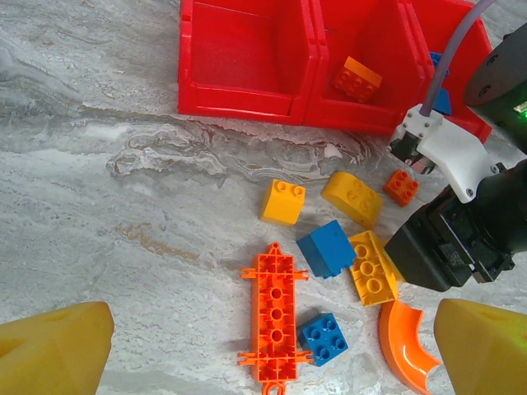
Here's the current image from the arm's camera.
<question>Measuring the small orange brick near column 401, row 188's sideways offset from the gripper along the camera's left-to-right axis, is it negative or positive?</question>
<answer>positive</answer>
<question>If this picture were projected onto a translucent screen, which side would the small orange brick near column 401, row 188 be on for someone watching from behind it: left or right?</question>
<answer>left</answer>
